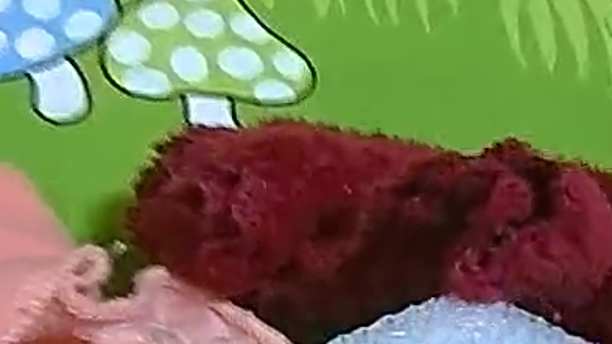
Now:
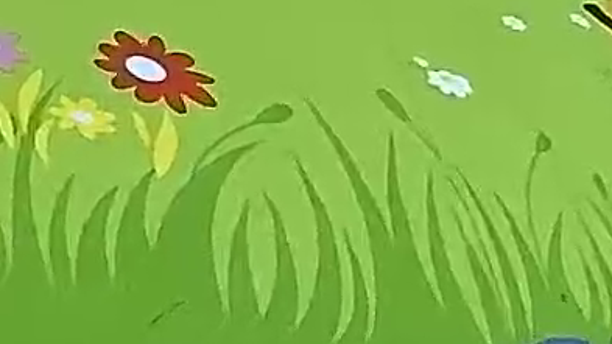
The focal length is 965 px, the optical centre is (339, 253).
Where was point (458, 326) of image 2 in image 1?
out of view
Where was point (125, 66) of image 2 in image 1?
out of view
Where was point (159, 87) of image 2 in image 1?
out of view
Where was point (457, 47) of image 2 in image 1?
out of view
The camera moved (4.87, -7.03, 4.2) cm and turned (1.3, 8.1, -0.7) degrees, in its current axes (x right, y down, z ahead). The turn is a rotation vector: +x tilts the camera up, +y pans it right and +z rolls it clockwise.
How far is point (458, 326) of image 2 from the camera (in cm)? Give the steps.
In image 1: out of view, so can't triangulate
Estimated depth: about 30.8 cm
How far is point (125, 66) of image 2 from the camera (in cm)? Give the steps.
In image 1: out of view, so can't triangulate
Estimated depth: about 30.8 cm
